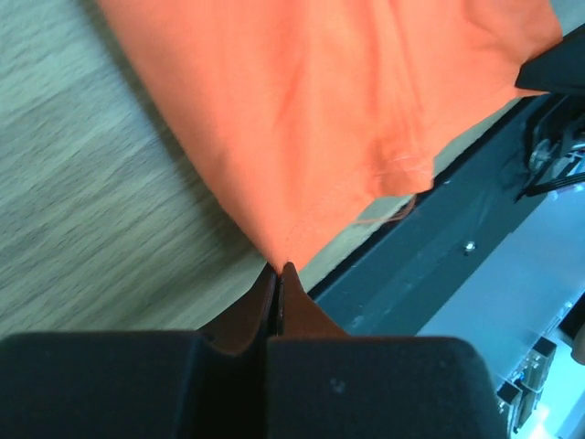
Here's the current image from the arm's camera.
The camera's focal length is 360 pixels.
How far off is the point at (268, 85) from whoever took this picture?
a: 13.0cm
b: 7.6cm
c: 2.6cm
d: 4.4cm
a: 13.0cm
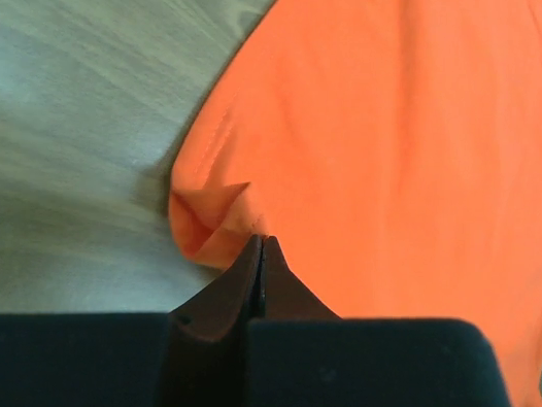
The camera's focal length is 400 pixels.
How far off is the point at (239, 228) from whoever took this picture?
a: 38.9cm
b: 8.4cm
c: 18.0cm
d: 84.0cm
c: 18.0cm
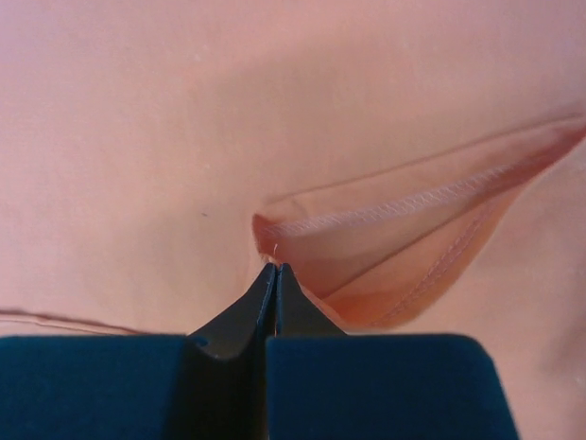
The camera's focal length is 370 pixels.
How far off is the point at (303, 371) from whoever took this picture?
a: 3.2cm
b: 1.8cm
a: 3.2cm
